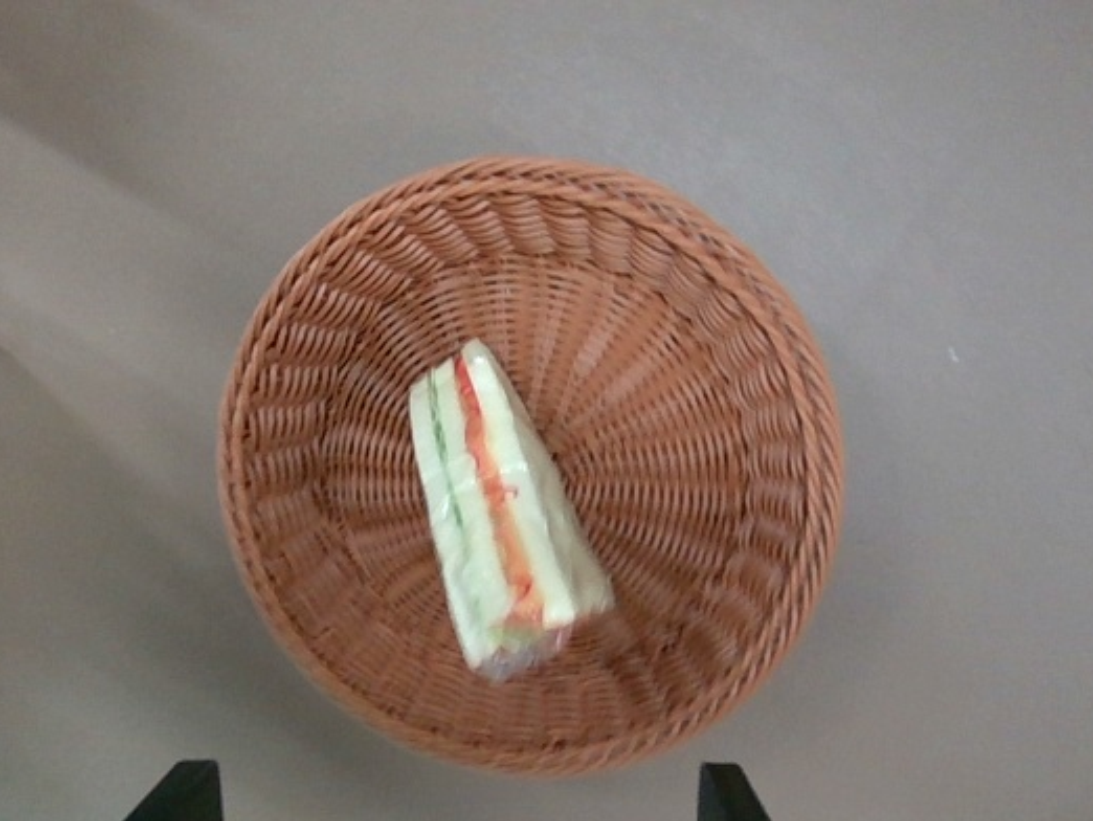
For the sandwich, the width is 6 cm.
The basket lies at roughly 39 cm from the camera.
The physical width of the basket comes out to 29 cm.
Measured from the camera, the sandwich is 34 cm away.
